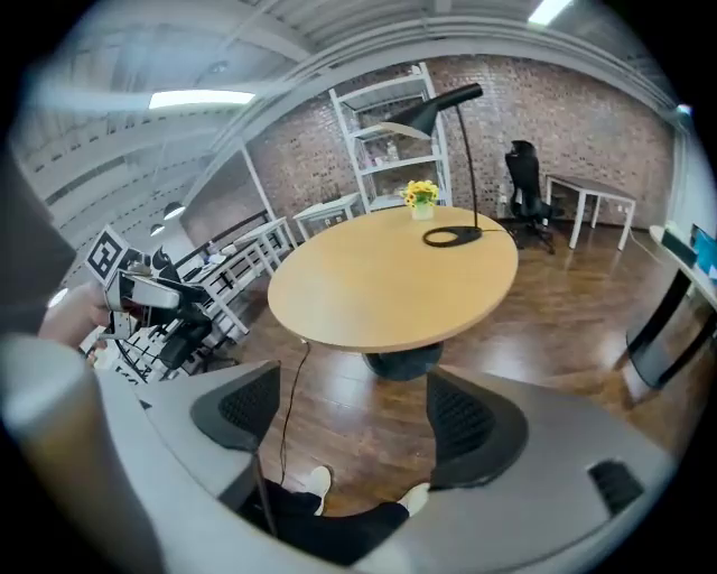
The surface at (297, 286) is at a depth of 2.0 ft.
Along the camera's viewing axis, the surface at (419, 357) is 3.4 ft out.
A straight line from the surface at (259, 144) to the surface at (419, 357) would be 14.2 ft long.
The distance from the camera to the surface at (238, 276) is 9.9 ft.
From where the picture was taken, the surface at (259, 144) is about 8.5 ft away.
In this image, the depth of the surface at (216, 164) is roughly 9.5 ft.
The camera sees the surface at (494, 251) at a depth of 1.4 ft.
